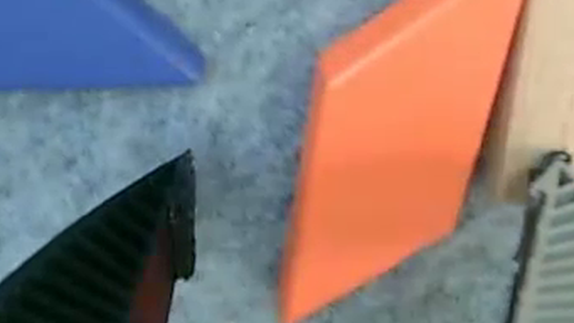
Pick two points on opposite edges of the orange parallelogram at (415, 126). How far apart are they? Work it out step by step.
True size ≈ 2.6 cm
Edges: (313, 96), (479, 146)
Size in the image = √((479 - 313)² + (146 - 96)²) = 173 px
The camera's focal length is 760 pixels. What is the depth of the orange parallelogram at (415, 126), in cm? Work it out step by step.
Distance = focal length · true size / size in the image = 760 · 2.6 / 173 = 11.4 cm
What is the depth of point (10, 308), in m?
0.090
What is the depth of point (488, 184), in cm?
12.5
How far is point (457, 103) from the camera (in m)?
0.110
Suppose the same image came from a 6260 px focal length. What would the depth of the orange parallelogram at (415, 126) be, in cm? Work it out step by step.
Distance = focal length · true size / size in the image = 6260 · 2.6 / 173 = 94.1 cm
